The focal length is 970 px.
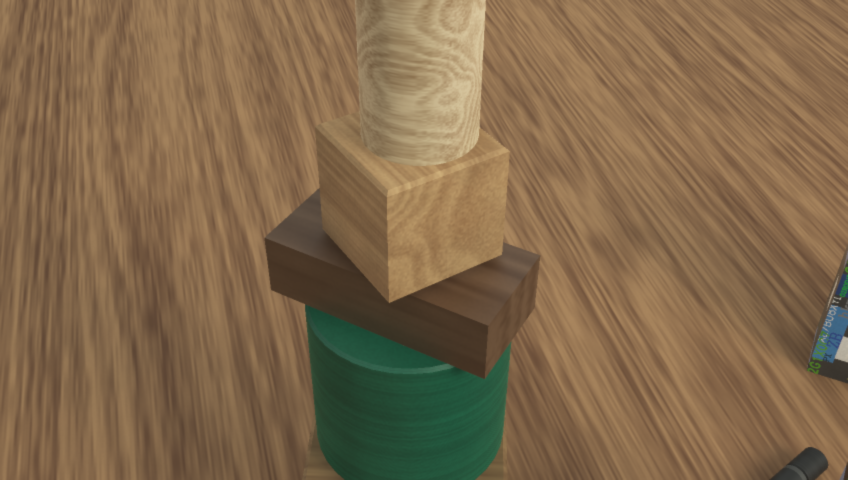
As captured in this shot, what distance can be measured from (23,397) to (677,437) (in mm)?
258

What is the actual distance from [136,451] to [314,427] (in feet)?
0.338

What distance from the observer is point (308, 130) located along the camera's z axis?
0.539 metres

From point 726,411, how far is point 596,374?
2.07 inches

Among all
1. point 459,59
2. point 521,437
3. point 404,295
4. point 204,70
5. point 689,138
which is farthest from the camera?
point 204,70

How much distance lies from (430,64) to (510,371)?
21.8 cm

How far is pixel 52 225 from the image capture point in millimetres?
473

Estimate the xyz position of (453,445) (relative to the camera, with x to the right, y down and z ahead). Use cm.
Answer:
(0.8, 5.6, 26.7)

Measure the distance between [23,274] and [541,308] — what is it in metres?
0.236

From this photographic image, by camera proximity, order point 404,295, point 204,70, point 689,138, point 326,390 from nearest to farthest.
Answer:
point 404,295
point 326,390
point 689,138
point 204,70

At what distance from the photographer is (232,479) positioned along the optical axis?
0.358m

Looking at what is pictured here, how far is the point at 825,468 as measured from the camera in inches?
14.04

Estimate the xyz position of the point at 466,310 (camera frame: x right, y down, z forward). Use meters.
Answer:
(0.010, 0.017, 0.235)

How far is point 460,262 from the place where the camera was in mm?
242

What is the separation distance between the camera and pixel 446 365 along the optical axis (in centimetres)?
24.7

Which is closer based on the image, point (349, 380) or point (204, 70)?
point (349, 380)

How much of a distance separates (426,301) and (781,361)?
0.228 metres

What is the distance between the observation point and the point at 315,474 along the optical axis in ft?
0.941

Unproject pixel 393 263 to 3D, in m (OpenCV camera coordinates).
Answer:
(-0.007, 0.005, 0.228)

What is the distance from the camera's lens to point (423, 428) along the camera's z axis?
0.850ft

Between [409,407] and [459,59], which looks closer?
[459,59]

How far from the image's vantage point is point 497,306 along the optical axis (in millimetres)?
236

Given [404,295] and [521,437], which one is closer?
[404,295]
